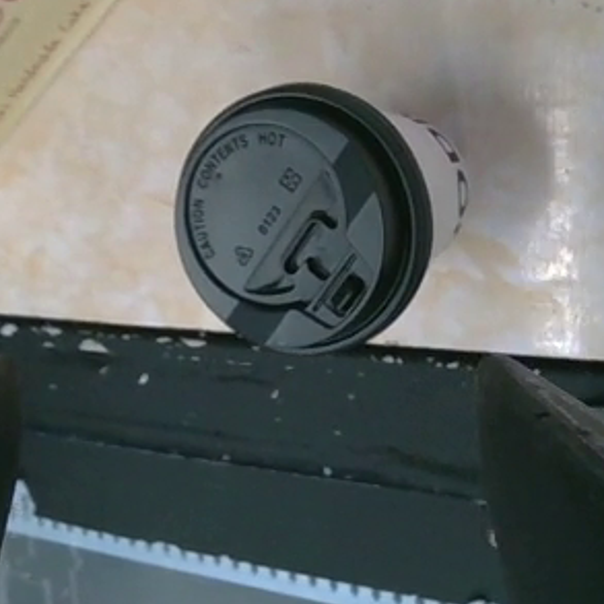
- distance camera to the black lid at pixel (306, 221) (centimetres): 28.3
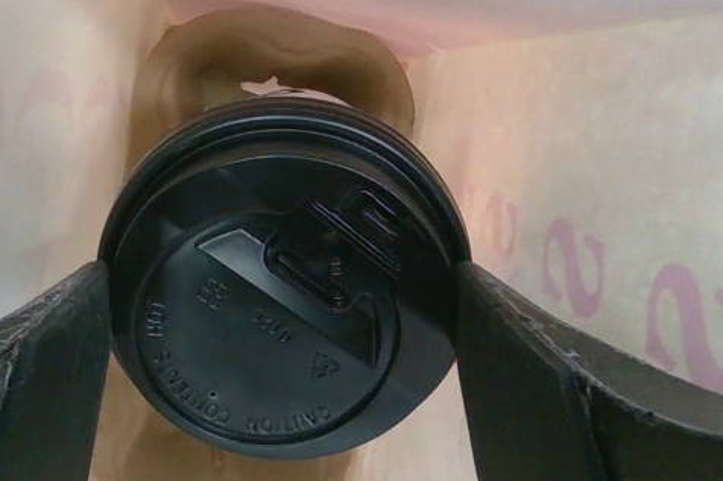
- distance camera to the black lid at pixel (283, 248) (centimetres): 13.6
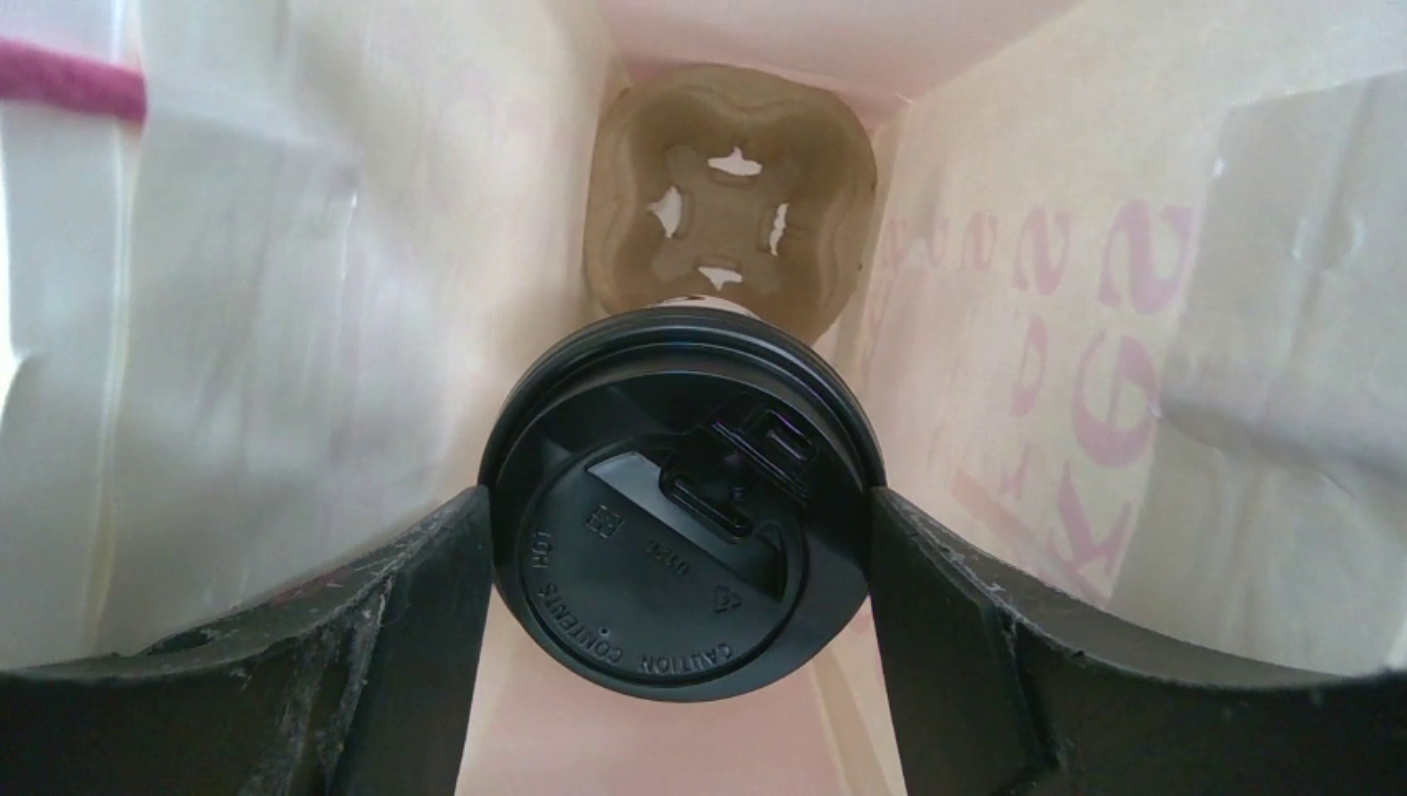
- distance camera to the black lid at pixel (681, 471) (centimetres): 13.2
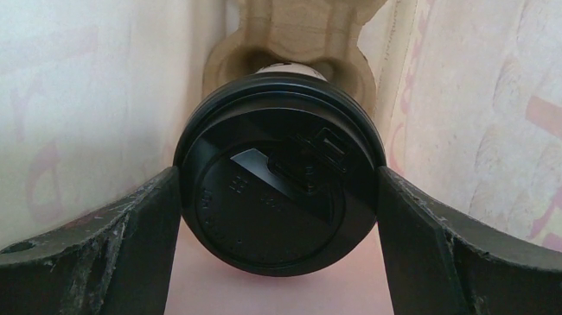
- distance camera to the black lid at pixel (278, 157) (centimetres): 12.7
